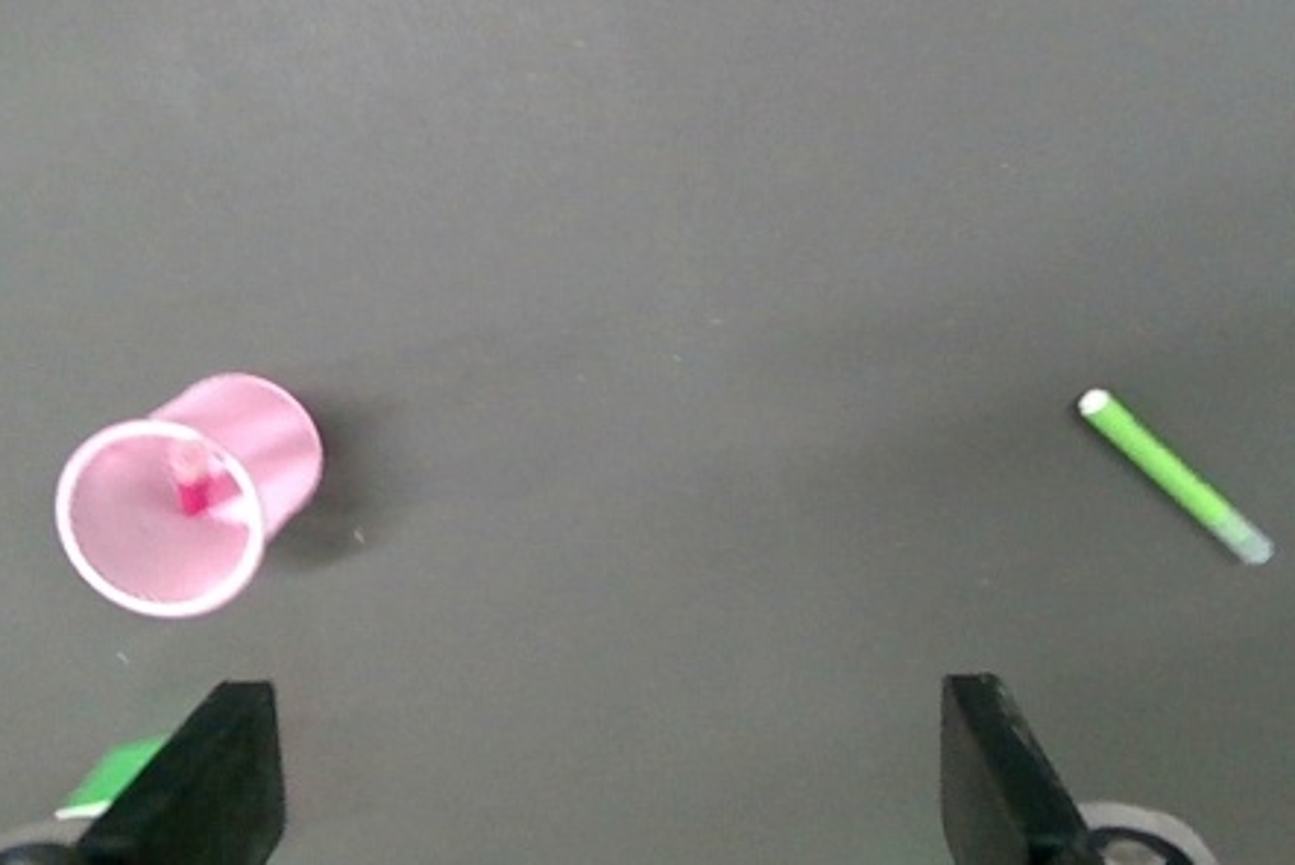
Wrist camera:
<question>Of right or left, which half of the picture lacks the pink cup?</question>
<answer>Right.</answer>
<question>Say someone nudges the pink cup straight away from the middle of the picture. Would it slide right or left?</question>
<answer>Left.</answer>
